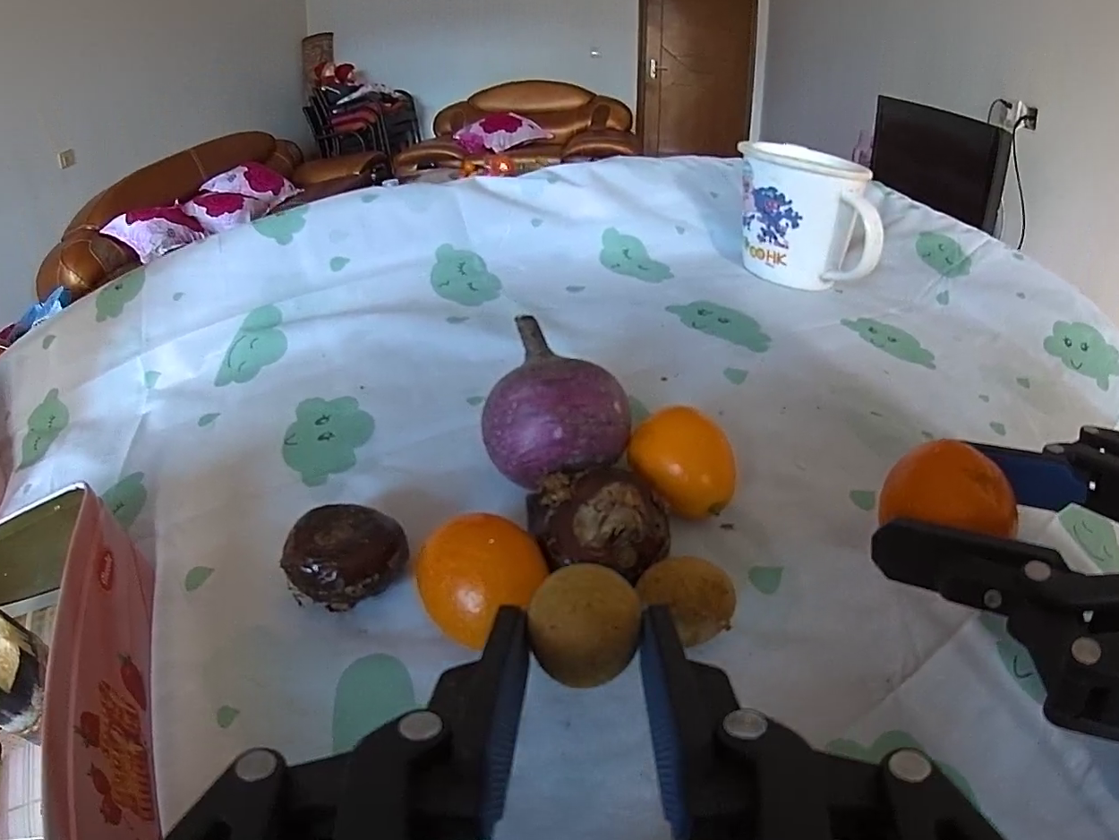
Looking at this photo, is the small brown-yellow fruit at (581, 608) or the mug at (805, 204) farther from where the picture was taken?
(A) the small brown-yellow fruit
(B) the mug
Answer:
(B) the mug
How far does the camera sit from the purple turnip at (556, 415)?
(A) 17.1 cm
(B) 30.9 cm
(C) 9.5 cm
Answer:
(A) 17.1 cm
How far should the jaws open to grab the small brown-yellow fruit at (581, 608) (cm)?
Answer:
2.3 cm
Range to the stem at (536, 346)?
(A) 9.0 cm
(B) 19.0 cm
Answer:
(B) 19.0 cm
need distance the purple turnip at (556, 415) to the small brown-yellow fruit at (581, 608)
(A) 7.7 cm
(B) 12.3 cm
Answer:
(A) 7.7 cm
